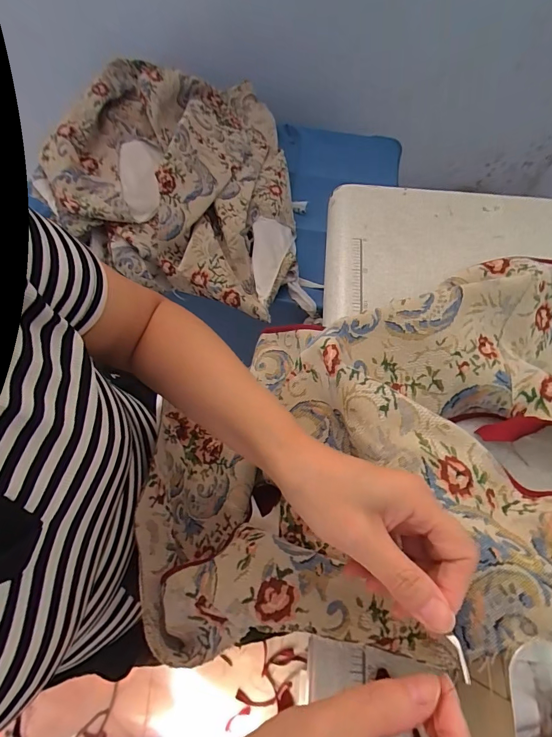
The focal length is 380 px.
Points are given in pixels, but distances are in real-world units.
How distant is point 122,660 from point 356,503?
417mm

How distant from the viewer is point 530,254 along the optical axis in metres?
0.475

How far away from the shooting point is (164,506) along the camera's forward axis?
0.375 meters

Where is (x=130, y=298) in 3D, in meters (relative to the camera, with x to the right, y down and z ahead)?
(-0.126, -0.061, 0.330)

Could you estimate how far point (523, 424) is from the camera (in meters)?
0.360

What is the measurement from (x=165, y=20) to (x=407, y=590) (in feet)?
3.804

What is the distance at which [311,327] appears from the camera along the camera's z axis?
45.3 cm

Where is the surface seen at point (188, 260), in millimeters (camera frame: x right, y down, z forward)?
(-139, -172, 606)

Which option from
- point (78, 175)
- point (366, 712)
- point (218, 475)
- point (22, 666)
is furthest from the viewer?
point (78, 175)

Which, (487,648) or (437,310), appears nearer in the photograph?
(487,648)

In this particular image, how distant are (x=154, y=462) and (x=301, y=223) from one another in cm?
58.7

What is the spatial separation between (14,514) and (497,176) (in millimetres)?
1387

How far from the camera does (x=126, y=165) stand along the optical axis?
644mm

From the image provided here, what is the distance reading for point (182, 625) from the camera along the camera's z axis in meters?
0.338

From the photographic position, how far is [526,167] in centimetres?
109.7

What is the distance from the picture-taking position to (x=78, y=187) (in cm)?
59.2

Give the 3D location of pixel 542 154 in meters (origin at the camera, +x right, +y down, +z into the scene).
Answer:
(0.753, -0.605, 1.078)

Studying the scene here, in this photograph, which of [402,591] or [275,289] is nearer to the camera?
[402,591]

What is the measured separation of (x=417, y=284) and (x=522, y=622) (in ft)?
1.129

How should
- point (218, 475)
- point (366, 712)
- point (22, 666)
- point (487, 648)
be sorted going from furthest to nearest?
point (218, 475) > point (487, 648) > point (22, 666) > point (366, 712)

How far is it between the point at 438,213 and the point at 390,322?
221mm

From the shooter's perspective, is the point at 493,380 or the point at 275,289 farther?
the point at 275,289

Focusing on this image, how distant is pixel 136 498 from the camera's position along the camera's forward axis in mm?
347
